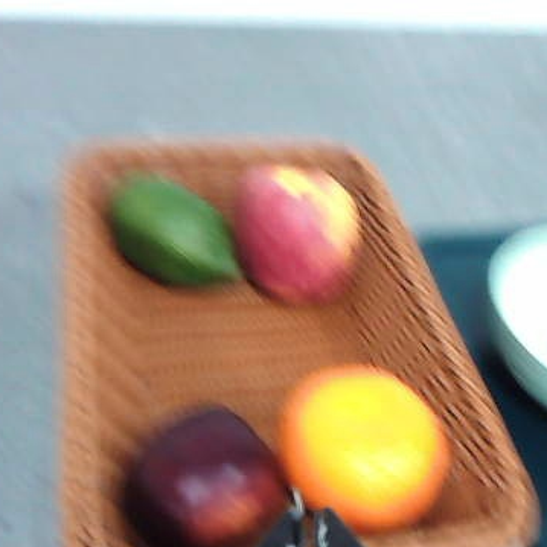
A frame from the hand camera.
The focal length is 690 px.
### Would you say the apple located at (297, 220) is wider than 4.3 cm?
yes

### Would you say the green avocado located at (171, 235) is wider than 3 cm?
yes

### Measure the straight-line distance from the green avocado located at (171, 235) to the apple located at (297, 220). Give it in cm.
7.3 cm

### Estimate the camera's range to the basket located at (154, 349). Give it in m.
0.399 m

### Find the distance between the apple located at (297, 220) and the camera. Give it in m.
0.386 m

